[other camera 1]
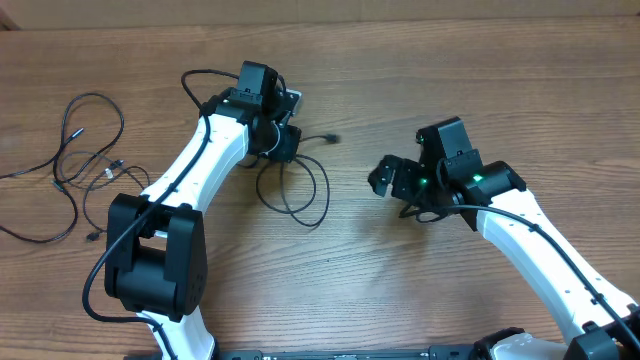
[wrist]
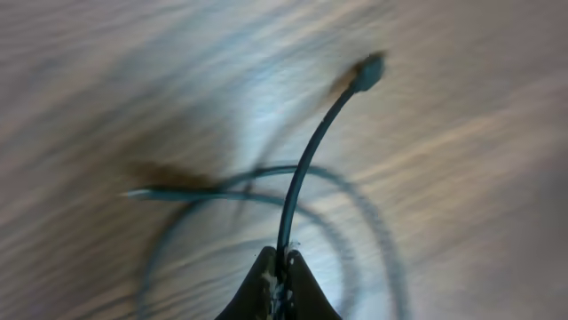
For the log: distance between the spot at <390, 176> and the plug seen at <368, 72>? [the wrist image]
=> 6.7 cm or so.
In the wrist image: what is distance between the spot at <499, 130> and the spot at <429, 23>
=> Looks like 9.1 cm.
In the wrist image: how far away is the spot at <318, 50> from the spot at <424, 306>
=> Roughly 18.9 cm.
